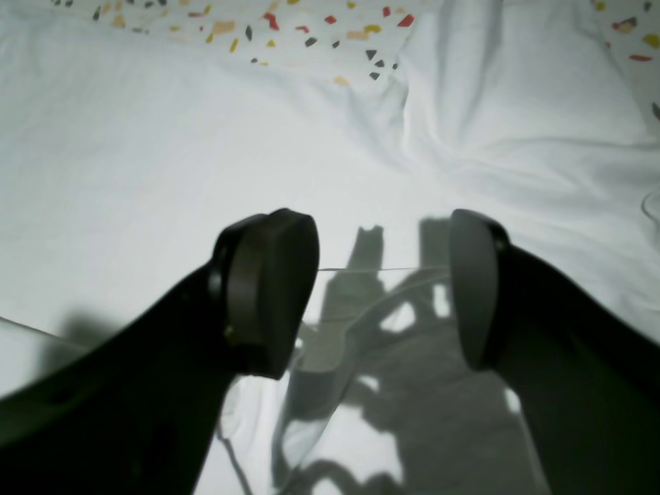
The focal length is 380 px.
[request] If I drew a straight line from the T-shirt near [134, 150] to the sleeve near [533, 138], how long would it be, in inches? Round it. Number only.
[reply] 11
[request] If I drew a straight line from the spot at pixel [162, 45] to the spot at pixel [181, 373], how long would it be, in inches? Round it. Number only.
[reply] 12
[request] If I drew a straight line from the spot at pixel [245, 170] to the spot at pixel [618, 135], how long would it be, in inches? Round it. Number only.
[reply] 10
[request] If I drew a straight line from the spot at pixel [45, 87] to the spot at pixel [298, 29], how long would it be, in inches? Round it. Number only.
[reply] 8
[request] distance camera the spot at pixel [298, 29]
[inches] Round it. Number only.
[reply] 12
[request] Give me the range from the camera to the sleeve near [533, 138]. [inches] Round it. Number only.
[reply] 10
[request] Find the distance between the spot at pixel [45, 87] and the camera. [inches] Round it. Number only.
[reply] 12
